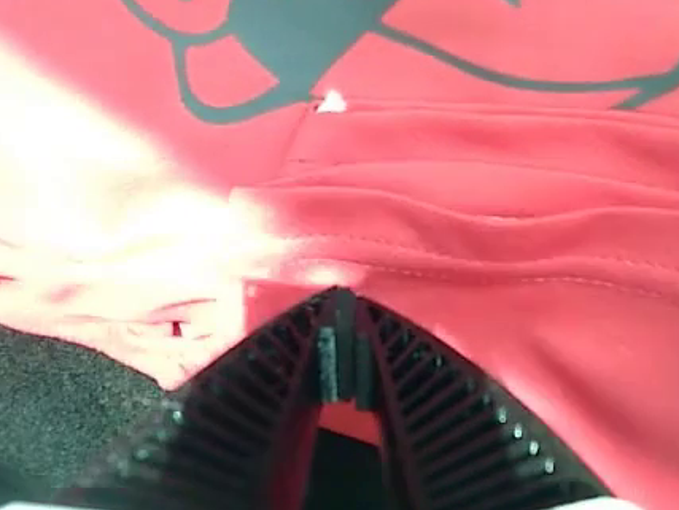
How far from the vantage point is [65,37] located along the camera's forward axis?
0.15 meters

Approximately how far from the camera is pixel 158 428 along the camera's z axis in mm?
98

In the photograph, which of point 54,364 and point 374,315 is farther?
point 54,364

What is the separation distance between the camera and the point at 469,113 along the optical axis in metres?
0.15

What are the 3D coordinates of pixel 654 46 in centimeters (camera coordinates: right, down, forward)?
(6.6, -4.3, 14.6)

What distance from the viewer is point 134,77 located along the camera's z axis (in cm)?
15.5

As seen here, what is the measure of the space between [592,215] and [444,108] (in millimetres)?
38

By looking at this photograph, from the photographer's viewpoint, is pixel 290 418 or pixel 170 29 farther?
pixel 170 29

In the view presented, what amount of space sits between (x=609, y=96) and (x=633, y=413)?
0.07 metres

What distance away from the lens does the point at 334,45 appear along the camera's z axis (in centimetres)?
15.1

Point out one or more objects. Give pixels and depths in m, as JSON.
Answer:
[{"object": "dark printed drawing", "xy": [304, 18], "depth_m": 0.150}, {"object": "red shirt", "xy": [541, 226], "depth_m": 0.151}]

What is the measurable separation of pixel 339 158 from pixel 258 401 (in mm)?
65

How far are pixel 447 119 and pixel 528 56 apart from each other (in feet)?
0.07

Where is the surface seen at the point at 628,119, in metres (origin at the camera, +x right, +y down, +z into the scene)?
(0.061, -0.028, 0.147)

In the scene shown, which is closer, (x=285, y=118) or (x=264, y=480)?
(x=264, y=480)

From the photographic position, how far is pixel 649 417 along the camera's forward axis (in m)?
0.15

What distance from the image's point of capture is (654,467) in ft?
0.49

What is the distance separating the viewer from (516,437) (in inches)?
3.76
